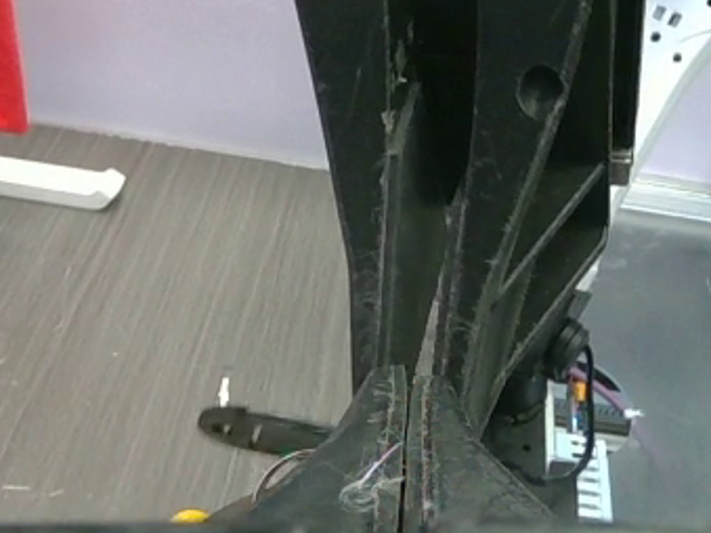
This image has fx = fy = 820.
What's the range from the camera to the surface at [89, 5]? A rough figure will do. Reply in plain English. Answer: The estimated depth of the surface at [89, 5] from the camera is 78 centimeters.
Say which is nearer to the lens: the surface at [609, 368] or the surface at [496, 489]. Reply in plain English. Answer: Of the surface at [609, 368] and the surface at [496, 489], the lower depth value goes to the surface at [496, 489].
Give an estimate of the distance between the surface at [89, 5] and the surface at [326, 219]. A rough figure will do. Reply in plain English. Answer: The distance of the surface at [89, 5] from the surface at [326, 219] is about 30 centimeters.
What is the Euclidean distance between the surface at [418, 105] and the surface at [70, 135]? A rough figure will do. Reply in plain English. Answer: The surface at [418, 105] and the surface at [70, 135] sit about 70 centimeters from each other.
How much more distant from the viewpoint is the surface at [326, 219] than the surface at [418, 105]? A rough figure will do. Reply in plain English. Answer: Along the optical axis, the surface at [326, 219] is offset behind the surface at [418, 105] by 58 centimeters.
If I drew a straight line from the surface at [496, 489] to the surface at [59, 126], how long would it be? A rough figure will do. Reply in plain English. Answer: The surface at [496, 489] and the surface at [59, 126] sit about 81 centimeters from each other.
